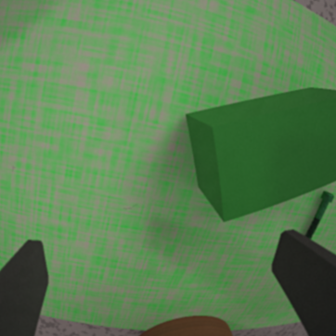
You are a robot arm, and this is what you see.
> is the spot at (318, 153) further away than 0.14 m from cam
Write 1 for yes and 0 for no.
0
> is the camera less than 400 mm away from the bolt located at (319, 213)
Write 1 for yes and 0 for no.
1
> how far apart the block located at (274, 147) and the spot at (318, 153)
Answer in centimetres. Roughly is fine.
Just about 3 cm.
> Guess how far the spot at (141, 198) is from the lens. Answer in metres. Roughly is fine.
Maybe 0.14 m.
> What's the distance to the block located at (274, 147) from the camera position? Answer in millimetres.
It's about 101 mm away.
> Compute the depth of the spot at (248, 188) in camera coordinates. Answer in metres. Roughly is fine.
Close to 0.10 m.
